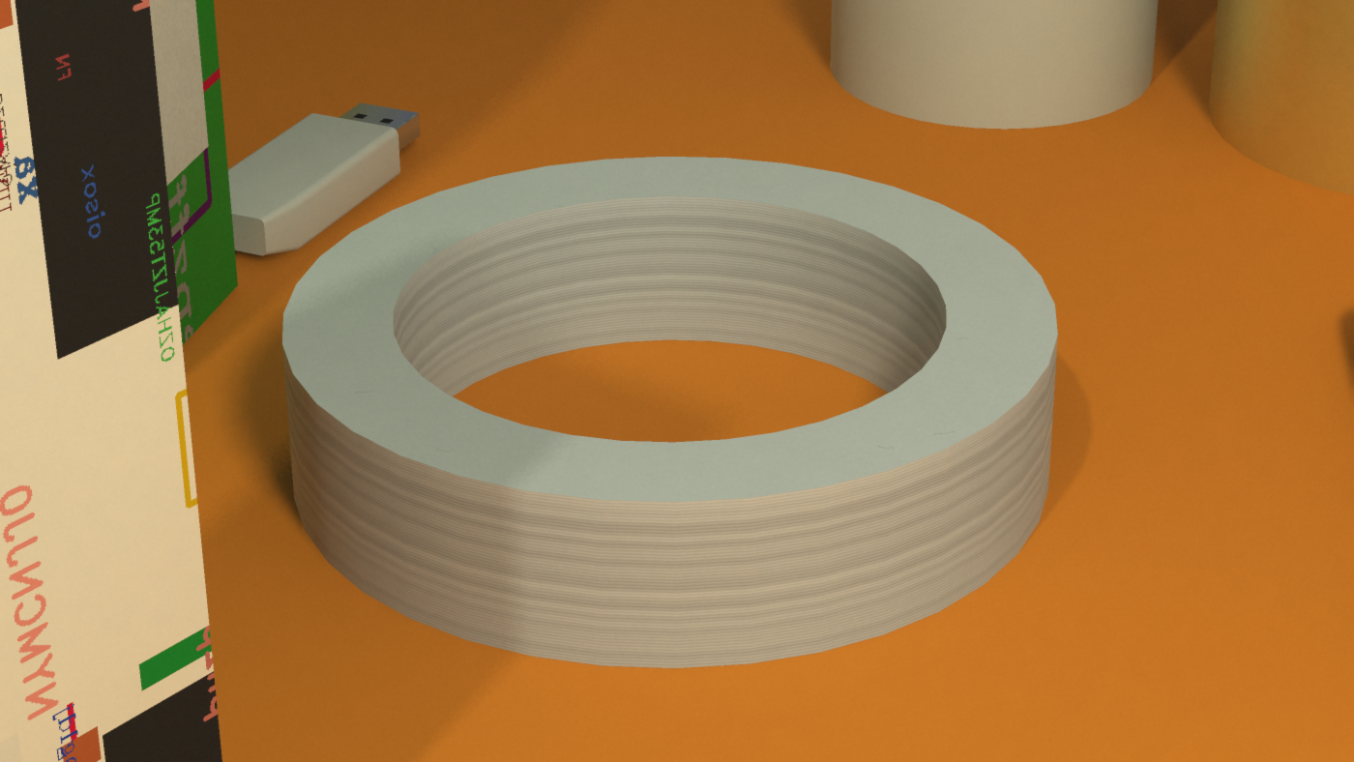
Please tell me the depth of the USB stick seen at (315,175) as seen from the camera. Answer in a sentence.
The distance between the lens and the USB stick seen at (315,175) is 47.5cm.
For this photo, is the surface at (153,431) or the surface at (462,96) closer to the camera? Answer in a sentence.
Between the surface at (462,96) and the surface at (153,431), the nearer to the camera turns out to be the surface at (153,431).
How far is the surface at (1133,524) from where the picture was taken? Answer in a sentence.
The surface at (1133,524) has a depth from the camera of 39.2cm.
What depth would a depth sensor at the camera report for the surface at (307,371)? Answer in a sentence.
The distance from the camera to the surface at (307,371) is 38.1cm.
